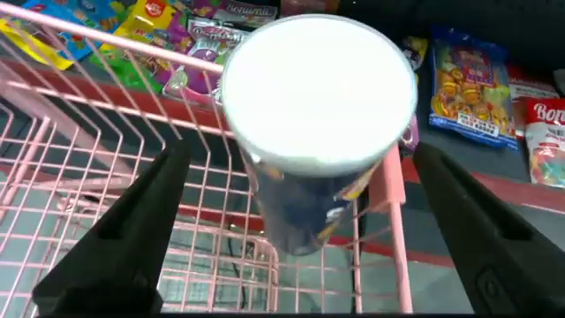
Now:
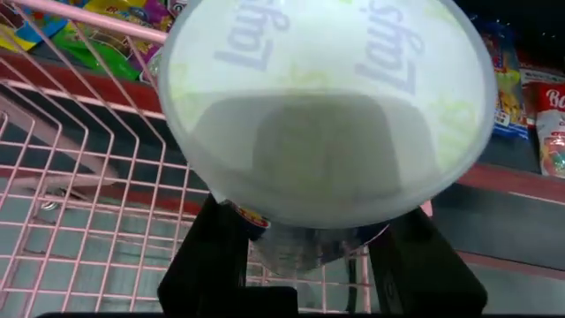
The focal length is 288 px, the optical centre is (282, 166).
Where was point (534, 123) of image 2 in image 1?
[523, 134]
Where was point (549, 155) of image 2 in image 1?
[538, 165]
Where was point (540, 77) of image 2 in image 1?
[530, 92]
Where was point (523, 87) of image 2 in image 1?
[513, 101]
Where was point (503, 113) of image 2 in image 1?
[493, 125]
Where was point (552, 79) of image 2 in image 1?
[541, 94]
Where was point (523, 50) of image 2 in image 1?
[514, 67]
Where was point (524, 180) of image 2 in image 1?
[515, 187]
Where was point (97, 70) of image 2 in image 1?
[126, 84]
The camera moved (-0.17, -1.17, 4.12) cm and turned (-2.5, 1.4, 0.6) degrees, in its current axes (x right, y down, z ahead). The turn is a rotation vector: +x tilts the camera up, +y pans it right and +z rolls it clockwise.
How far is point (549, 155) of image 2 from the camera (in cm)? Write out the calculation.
In image 1: (538, 165)
Lens distortion: small
Corrected for the turn = (538, 165) rotated by (2.5, -1.4, -0.6) degrees = (526, 150)
Shift in x = 526 - 549 = -23 px
Pixels from centre = 526 - 282 = 244 px
Depth = (focal length * move right - pixels from centre * move ahead) / shift = (288 * (-0.17) - 244 * 4.12) / (-23) = (-48.96 - 1005.28) / (-23) = -1054.24 / (-23) = 45.8 cm
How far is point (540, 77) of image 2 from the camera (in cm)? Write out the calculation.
In image 1: (530, 92)
Lens distortion: small
Corrected for the turn = (530, 92) rotated by (2.5, -1.4, -0.6) degrees = (520, 78)
Shift in x = 520 - 540 = -20 px
Pixels from centre = 520 - 282 = 238 px
Depth = (focal length * move right - pixels from centre * move ahead) / shift = (288 * (-0.17) - 238 * 4.12) / (-20) = (-48.96 - 980.56) / (-20) = -1029.52 / (-20) = 51.5 cm
